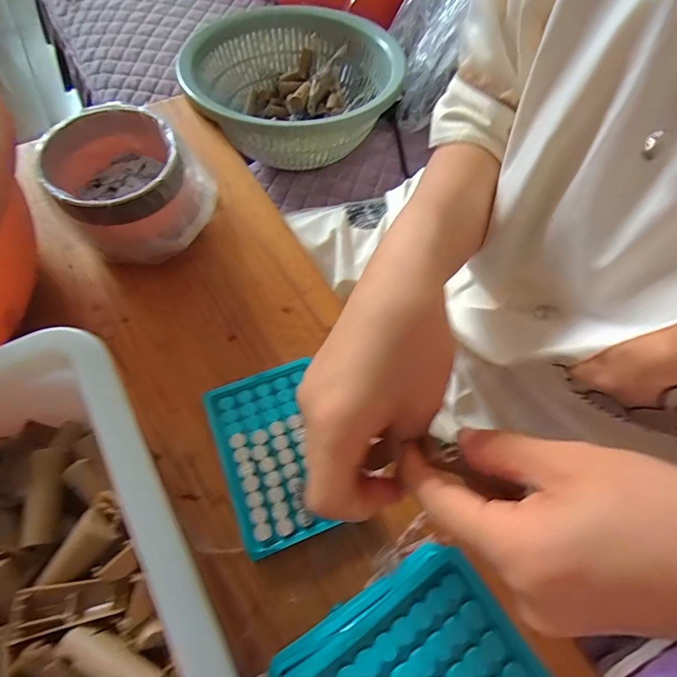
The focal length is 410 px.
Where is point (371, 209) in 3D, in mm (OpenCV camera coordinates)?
(37, -146, 463)

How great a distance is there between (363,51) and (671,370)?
0.618 metres

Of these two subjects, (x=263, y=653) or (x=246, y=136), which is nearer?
(x=263, y=653)

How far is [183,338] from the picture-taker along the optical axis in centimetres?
36.9

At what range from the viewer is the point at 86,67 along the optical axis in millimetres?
679

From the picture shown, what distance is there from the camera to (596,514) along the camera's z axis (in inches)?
5.23

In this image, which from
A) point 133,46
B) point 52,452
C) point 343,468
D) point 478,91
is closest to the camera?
point 343,468

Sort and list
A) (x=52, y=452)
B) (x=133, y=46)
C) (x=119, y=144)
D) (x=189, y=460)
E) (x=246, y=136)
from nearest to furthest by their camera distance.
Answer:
(x=52, y=452) → (x=189, y=460) → (x=119, y=144) → (x=246, y=136) → (x=133, y=46)

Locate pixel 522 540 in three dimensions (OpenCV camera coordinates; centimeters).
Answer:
(6.1, 6.7, 13.6)

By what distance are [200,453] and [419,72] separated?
56.7cm

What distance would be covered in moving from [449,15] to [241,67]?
298 millimetres

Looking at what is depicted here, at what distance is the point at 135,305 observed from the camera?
381 millimetres

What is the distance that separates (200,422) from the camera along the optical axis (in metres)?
0.336

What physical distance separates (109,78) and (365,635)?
803 mm

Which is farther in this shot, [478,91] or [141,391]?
[141,391]

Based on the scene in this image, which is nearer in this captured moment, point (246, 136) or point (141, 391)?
point (141, 391)

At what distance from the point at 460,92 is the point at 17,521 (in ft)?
1.242

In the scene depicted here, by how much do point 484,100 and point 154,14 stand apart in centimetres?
71.7

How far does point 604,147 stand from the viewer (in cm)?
18.3

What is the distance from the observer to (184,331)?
37.2cm

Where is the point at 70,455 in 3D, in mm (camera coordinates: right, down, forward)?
(-151, 66, 231)

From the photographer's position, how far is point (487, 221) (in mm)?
258

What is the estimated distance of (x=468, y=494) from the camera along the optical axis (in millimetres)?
157
